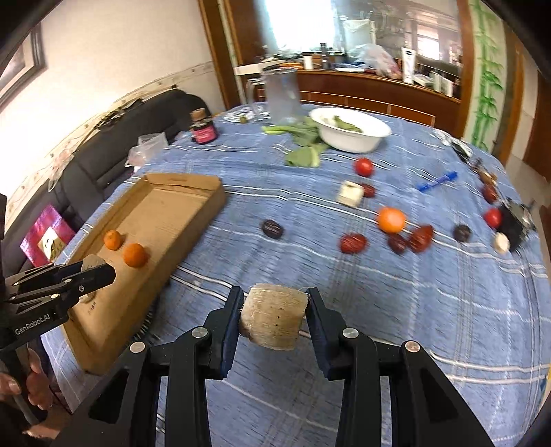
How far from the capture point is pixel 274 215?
26.9 centimetres

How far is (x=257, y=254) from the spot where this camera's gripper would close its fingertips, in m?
0.108

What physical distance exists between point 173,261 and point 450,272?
0.324 meters

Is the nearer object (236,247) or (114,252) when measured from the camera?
(236,247)

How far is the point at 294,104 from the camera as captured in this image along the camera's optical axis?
0.398 meters

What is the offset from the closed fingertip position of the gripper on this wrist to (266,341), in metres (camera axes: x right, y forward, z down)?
(-0.004, -0.039, 0.012)

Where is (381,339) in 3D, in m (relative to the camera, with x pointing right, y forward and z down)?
(0.097, 0.153, 0.090)

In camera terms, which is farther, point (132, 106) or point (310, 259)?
point (132, 106)

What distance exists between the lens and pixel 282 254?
0.751 feet

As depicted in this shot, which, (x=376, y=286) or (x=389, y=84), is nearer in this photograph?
(x=376, y=286)

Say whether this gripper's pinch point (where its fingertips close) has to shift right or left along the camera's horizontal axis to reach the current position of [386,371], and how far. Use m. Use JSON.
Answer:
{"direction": "right", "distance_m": 0.041}

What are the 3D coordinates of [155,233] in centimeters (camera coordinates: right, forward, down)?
(-17.4, 28.1, -0.6)

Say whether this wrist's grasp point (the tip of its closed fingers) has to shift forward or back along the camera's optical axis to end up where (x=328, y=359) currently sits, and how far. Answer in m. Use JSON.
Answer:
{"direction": "back", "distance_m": 0.065}

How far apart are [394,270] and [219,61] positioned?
1609mm

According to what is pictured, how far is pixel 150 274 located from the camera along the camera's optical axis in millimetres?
195

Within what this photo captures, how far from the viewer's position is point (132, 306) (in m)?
0.177

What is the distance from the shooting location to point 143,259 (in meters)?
0.241

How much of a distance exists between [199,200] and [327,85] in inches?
33.52

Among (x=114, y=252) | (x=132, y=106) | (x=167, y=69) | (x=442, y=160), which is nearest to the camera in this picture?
(x=114, y=252)

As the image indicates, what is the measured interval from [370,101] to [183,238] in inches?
35.75

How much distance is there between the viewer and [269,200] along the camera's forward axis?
0.287m

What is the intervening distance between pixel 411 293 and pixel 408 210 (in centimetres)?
12.3

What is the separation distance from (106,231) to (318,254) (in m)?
0.359

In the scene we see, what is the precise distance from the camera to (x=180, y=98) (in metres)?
1.053

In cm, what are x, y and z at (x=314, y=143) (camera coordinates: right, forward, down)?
(8.0, 37.1, -17.9)

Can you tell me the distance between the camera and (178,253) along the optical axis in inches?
9.13

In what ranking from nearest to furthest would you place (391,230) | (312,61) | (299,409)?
(299,409) < (391,230) < (312,61)
